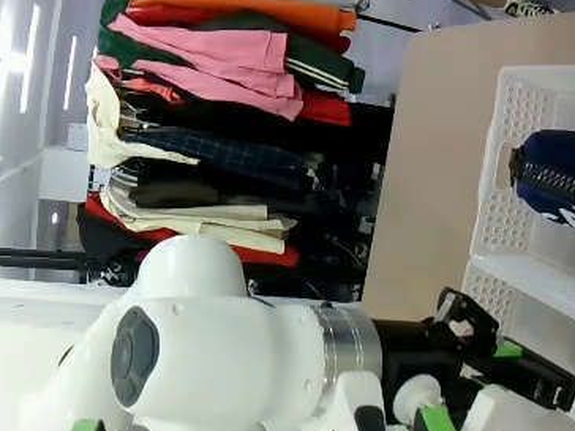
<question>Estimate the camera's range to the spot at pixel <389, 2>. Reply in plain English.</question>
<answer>It's 3.24 m away.</answer>
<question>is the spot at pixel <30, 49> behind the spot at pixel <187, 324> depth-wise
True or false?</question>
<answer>true</answer>
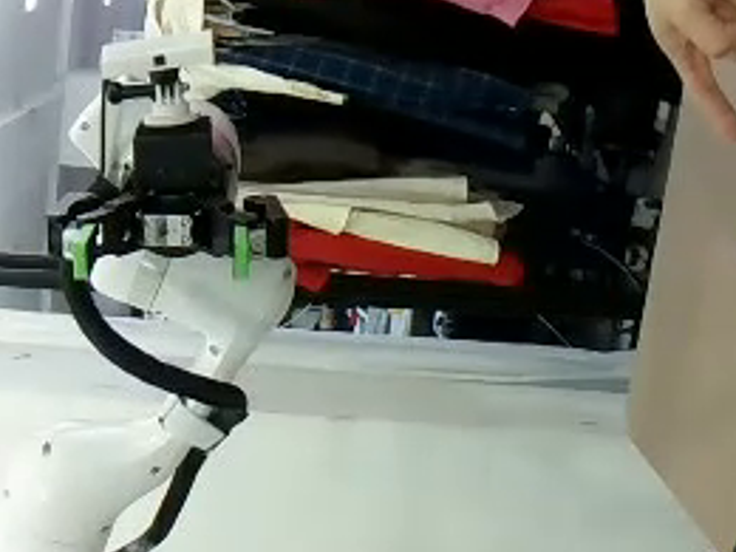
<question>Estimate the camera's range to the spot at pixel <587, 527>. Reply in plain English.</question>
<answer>It's 2.13 m away.</answer>
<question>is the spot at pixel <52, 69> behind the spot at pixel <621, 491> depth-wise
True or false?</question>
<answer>true</answer>
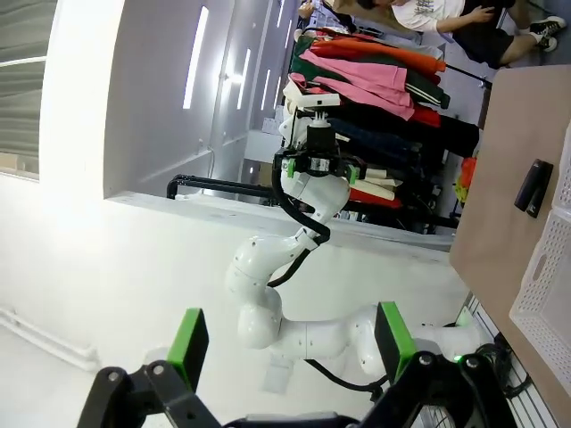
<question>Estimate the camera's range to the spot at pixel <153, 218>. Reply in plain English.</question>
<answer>It's 1.91 m away.</answer>
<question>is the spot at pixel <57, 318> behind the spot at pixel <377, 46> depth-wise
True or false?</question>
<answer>true</answer>
